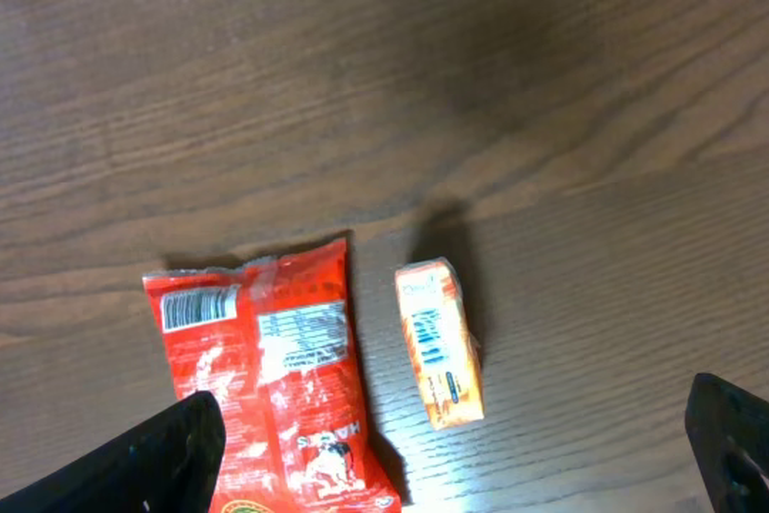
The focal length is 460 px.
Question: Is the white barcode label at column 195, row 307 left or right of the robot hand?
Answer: Left

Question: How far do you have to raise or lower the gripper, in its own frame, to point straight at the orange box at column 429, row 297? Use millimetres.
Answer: 32 millimetres down

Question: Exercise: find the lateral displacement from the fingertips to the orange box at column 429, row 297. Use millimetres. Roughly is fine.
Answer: 7 millimetres to the left

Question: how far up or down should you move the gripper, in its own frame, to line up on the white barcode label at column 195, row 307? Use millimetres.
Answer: 51 millimetres down

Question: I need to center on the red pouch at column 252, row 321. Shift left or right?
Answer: Left

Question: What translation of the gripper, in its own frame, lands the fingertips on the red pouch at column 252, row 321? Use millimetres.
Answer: 96 millimetres to the left, 55 millimetres down, 124 millimetres forward

